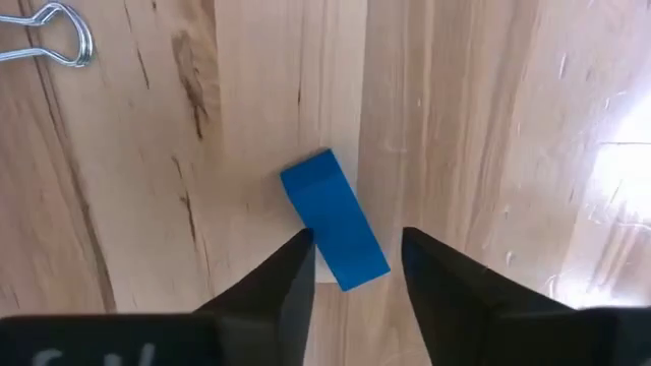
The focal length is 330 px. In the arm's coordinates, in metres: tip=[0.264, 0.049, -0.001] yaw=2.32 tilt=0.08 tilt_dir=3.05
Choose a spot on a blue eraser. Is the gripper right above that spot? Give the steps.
Blue eraser: pixel (319, 192)
Going straight down, the gripper lands at: (362, 238)
Error right in the picture ≈ -0.015 m
Error up in the picture ≈ 0.016 m
Picture right, in the arm's axes = (cos(yaw), sin(yaw)) = (cos(2.32), sin(2.32)) = (-0.681, 0.732)
Picture up, in the arm's axes = (-sin(yaw), cos(yaw)) = (-0.732, -0.681)
Move = error right * picture right + error up * picture up = -0.015 * (-0.681, 0.732) + 0.016 * (-0.732, -0.681) = (-0.001, -0.022) m
New position = tip + move = (0.264, 0.049) + (-0.001, -0.022) = (0.263, 0.027) m
Distance to move = sqrt((-0.001)^2 + (-0.022)^2) = 0.022 m
Lined up (within 0.02 m)? 0.022 >= 0.02, so no
